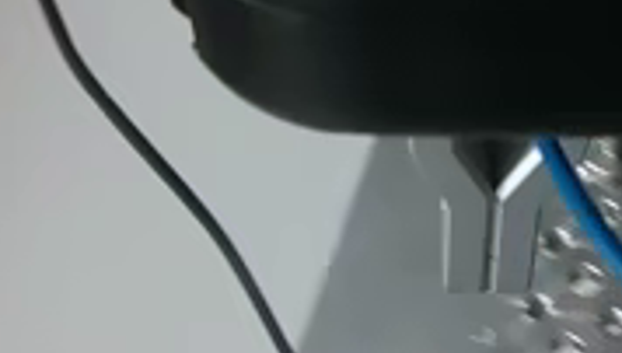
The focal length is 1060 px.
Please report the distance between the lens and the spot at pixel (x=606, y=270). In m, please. 0.273 metres
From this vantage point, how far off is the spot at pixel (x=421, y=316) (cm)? 28.5 centimetres
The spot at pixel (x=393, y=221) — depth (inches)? 11.8 inches
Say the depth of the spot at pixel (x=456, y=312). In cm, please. 28.2 centimetres
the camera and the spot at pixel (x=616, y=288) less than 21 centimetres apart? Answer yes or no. no
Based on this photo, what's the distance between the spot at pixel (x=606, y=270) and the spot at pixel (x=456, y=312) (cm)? 4.1 centimetres
